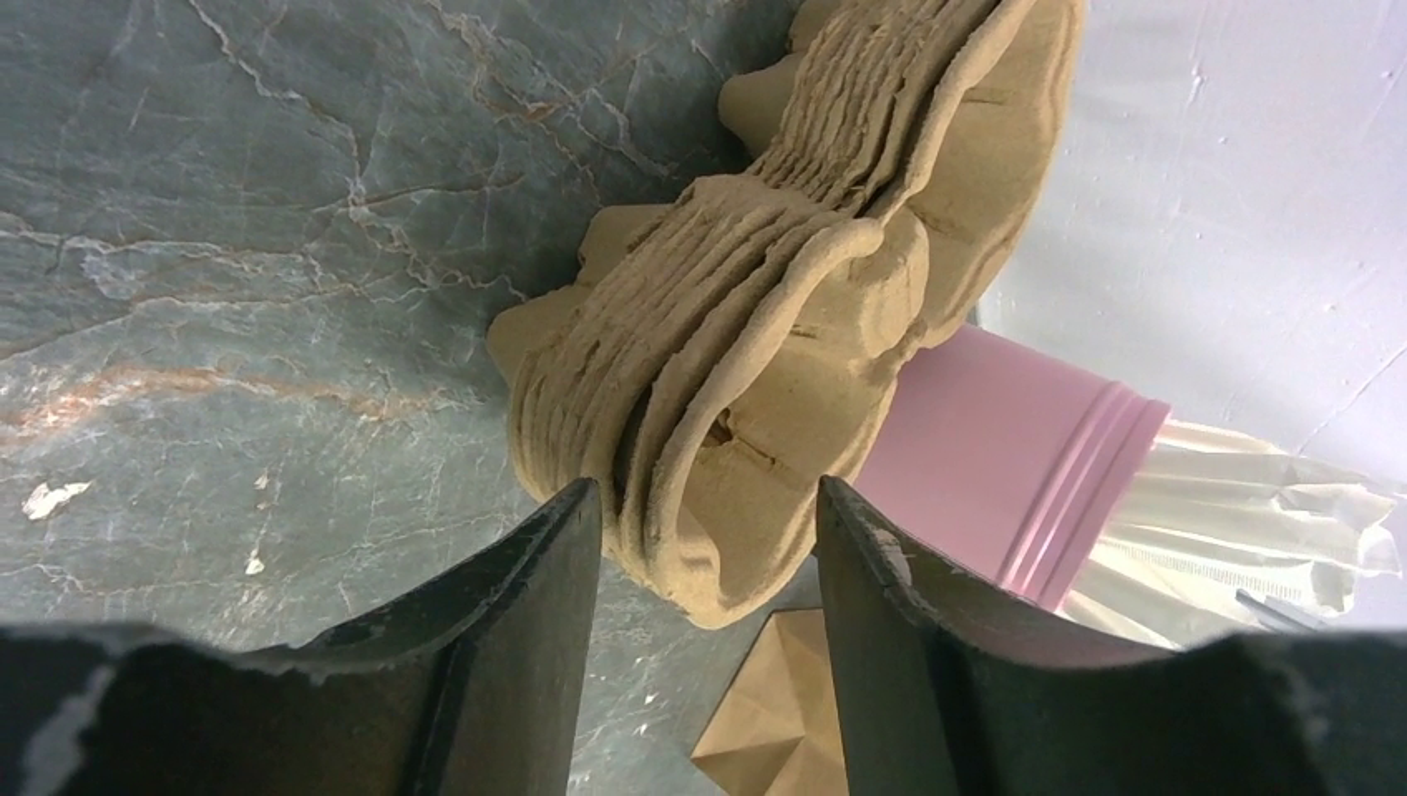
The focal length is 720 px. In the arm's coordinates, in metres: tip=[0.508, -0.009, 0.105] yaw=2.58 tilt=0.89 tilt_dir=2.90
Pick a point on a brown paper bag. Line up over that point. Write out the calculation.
Brown paper bag: pixel (769, 745)
Going straight down, the gripper lands at: (633, 447)
Error right in the picture ≈ 0.132 m
Error up in the picture ≈ -0.374 m
Picture right, in the arm's axes = (cos(yaw), sin(yaw)) = (cos(2.58), sin(2.58)) = (-0.846, 0.533)
Picture up, in the arm's axes = (-sin(yaw), cos(yaw)) = (-0.533, -0.846)
Move = error right × picture right + error up × picture up = 0.132 × (-0.846, 0.533) + (-0.374) × (-0.533, -0.846) = (0.088, 0.387) m
Target = tip + move = (0.508, -0.009) + (0.088, 0.387) = (0.596, 0.378) m
Length of the move = √(0.088² + 0.387²) = 0.397 m
Lined up before moving (within 0.02 m)? 0.397 ≥ 0.02, so no
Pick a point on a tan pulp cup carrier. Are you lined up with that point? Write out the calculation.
Tan pulp cup carrier: pixel (701, 365)
Going straight down, the gripper lands at: (633, 447)
Error right in the picture ≈ 0.013 m
Error up in the picture ≈ 0.019 m
Picture right, in the arm's axes = (cos(yaw), sin(yaw)) = (cos(2.58), sin(2.58)) = (-0.846, 0.533)
Picture up, in the arm's axes = (-sin(yaw), cos(yaw)) = (-0.533, -0.846)
Move = error right × picture right + error up × picture up = 0.013 × (-0.846, 0.533) + 0.019 × (-0.533, -0.846) = (-0.021, -0.009) m
Target = tip + move = (0.508, -0.009) + (-0.021, -0.009) = (0.487, -0.018) m
Length of the move = √((-0.021)² + (-0.009)²) = 0.023 m
Lined up (within 0.02 m)? 0.023 ≥ 0.02, so no
